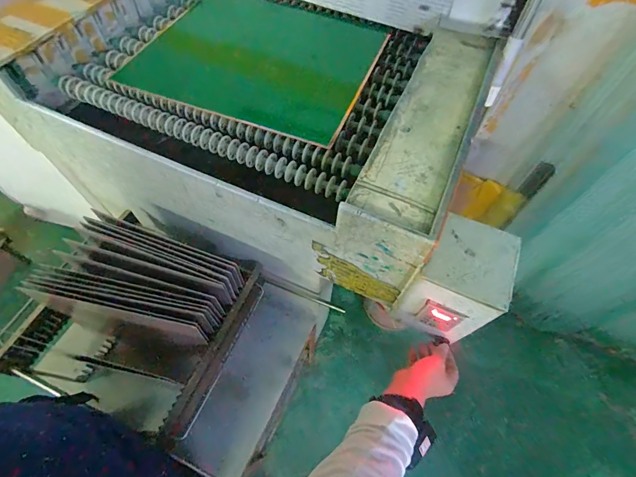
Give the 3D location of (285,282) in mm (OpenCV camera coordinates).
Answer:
(-80, 108, 833)

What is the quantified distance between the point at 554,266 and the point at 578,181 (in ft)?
1.437

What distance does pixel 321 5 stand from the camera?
0.841 metres

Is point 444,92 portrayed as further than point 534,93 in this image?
No

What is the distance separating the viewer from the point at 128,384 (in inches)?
33.86

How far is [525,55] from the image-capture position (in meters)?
0.736

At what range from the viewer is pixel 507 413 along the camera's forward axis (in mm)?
1295

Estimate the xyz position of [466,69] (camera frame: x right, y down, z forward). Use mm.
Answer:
(283, -321, 642)

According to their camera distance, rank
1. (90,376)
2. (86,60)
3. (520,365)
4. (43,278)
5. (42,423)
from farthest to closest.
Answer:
1. (520,365)
2. (90,376)
3. (86,60)
4. (43,278)
5. (42,423)

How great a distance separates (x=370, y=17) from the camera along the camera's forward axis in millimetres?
809

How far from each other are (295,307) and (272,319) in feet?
0.248

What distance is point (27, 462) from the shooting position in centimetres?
50.4

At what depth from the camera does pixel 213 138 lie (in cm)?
64.3

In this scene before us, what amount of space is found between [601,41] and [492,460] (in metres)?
1.188

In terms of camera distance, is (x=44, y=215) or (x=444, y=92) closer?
(x=444, y=92)

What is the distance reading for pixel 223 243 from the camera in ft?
2.764

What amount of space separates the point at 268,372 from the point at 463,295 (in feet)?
2.044

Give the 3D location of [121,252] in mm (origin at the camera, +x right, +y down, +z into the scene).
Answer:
(-417, 30, 717)

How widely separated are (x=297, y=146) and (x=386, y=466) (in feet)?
1.695

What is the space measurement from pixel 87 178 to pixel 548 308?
1.646m

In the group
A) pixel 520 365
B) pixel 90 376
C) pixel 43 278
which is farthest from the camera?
pixel 520 365

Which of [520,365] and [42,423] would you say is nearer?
[42,423]

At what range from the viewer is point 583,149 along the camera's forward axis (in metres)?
0.821
